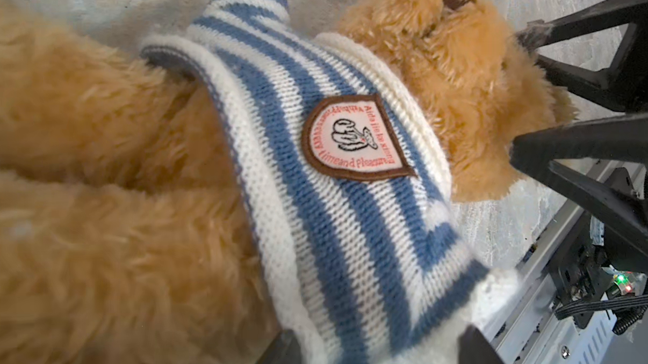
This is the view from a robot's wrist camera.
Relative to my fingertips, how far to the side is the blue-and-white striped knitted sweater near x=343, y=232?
0.01 meters to the left.
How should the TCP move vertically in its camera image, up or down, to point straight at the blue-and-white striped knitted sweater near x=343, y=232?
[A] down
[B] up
B
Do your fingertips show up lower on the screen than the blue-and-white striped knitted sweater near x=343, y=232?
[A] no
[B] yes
B
